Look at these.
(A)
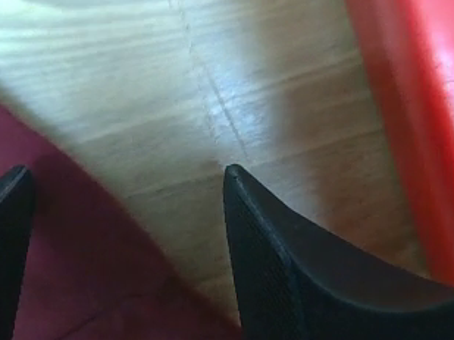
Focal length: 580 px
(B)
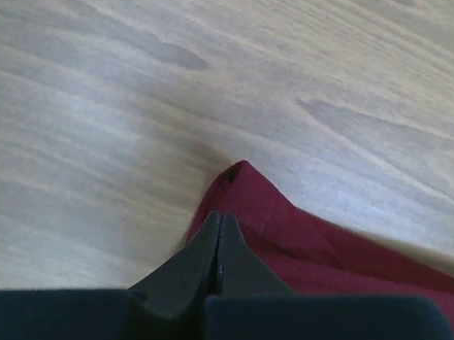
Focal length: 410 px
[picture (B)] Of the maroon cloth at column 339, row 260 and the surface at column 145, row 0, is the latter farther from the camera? No
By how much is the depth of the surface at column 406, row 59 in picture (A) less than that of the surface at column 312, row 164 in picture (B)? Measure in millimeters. 122
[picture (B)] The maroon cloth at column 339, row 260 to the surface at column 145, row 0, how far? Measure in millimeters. 168
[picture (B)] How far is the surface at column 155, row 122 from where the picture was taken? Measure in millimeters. 198
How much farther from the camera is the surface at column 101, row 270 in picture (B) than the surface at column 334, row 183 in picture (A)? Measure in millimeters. 39
